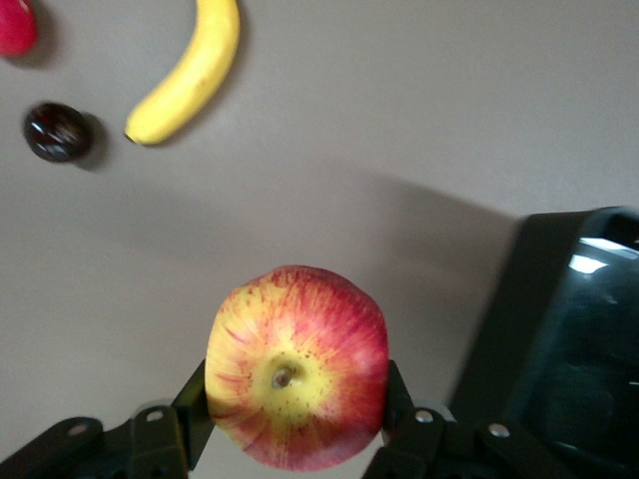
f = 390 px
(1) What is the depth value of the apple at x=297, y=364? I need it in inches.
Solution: About 5.0 inches from the camera.
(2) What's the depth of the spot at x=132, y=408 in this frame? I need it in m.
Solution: About 0.490 meters from the camera.
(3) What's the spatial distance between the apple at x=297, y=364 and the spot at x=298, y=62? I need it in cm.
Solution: Looks like 35.5 centimeters.
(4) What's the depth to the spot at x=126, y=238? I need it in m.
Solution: About 0.447 meters from the camera.
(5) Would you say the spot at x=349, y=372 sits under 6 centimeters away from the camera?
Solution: Nope
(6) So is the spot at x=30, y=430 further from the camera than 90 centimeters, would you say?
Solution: Nope
